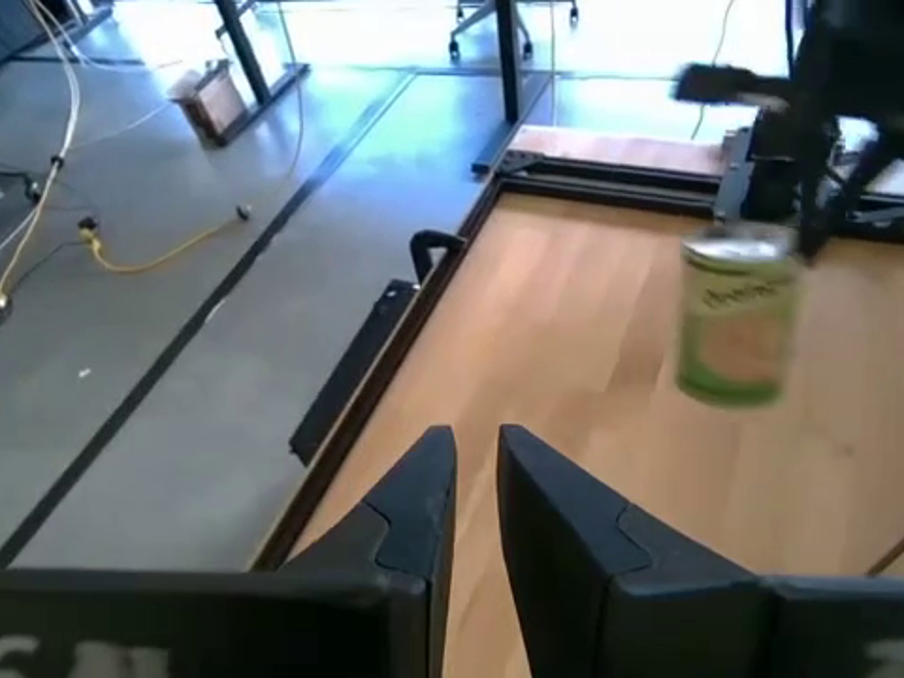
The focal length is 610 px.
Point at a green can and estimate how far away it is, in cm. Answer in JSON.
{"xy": [741, 262], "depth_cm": 34.7}
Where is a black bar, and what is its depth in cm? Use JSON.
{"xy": [243, 40], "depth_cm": 298.4}
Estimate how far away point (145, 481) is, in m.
1.74
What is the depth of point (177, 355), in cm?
207.5
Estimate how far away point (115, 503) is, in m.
1.71
